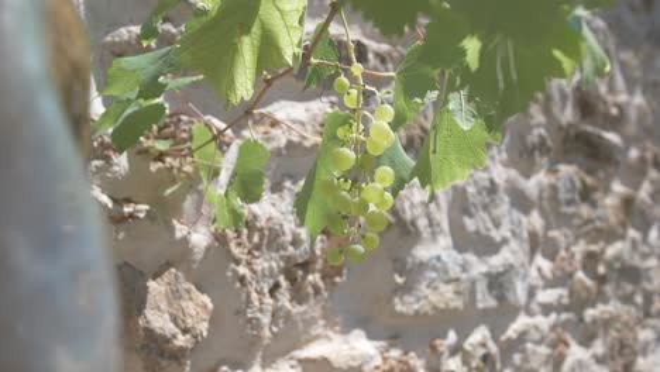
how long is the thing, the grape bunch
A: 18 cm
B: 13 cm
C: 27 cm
B
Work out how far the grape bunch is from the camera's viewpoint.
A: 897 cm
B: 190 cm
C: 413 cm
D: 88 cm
D
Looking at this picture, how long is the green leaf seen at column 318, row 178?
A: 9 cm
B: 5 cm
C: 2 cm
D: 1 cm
A
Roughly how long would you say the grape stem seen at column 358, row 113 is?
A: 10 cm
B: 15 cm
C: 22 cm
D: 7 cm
B
